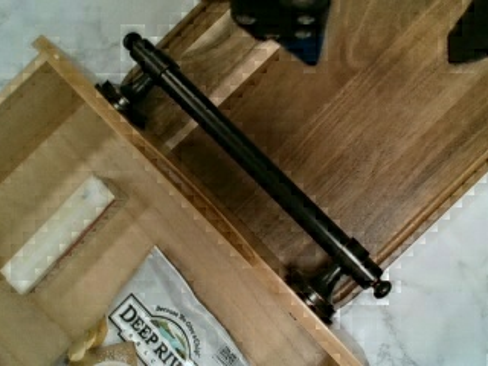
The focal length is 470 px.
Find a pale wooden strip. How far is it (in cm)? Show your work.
Location: (57, 232)
Endpoints: (11, 283), (104, 185)
Span in the image = √((104 - 11)² + (283 - 185)²) = 135 px
Real span ≈ 11.0 cm
Depth = focal length × real span / span in the image = 470 × 11.0 / 135 = 38.3 cm
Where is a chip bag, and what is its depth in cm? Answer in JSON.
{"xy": [171, 333], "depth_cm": 39.4}
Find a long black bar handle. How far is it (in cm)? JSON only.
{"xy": [260, 163], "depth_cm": 37.8}
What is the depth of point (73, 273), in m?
0.430
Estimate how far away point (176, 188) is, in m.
0.354
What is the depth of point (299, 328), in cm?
41.6
